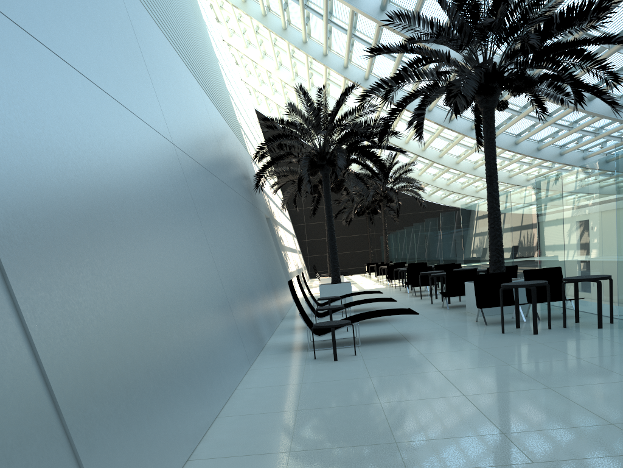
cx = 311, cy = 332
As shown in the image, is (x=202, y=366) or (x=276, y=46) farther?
(x=276, y=46)

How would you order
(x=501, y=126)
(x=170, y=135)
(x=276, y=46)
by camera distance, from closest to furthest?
1. (x=170, y=135)
2. (x=501, y=126)
3. (x=276, y=46)

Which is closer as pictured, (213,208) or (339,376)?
(339,376)

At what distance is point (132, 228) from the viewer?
4566 mm

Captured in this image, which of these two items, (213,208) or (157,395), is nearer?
(157,395)

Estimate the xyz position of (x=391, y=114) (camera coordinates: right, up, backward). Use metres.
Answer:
(1.75, 4.75, -11.58)

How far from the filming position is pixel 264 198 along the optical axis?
20711mm

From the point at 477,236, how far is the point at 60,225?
47.5 feet

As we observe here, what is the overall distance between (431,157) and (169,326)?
25927mm

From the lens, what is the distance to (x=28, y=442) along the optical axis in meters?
2.38

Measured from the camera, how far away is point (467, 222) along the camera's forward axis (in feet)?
52.3

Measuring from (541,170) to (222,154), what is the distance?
1979cm

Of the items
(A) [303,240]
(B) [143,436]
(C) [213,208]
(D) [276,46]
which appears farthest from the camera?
(A) [303,240]

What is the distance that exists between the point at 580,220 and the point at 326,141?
9.46m

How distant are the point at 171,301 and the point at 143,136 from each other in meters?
2.15

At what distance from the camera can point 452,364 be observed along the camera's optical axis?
6.58m

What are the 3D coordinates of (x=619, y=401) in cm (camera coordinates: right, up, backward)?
(263, -59, -454)

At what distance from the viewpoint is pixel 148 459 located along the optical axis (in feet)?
11.4

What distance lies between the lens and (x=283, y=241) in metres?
24.2

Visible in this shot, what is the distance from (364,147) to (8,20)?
13.8 m

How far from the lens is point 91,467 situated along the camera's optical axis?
2776mm

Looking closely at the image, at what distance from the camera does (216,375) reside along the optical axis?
573 centimetres

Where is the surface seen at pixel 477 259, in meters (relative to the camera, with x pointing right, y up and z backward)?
(5.05, 2.21, -16.10)
